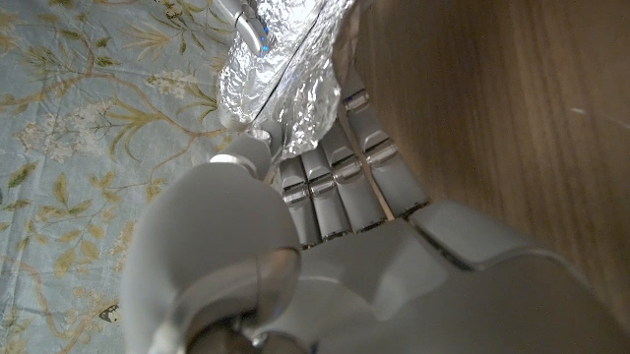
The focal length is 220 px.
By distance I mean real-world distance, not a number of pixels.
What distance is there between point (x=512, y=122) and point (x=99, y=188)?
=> 59 centimetres
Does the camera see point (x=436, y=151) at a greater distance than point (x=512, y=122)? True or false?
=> true
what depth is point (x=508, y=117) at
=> 14 centimetres
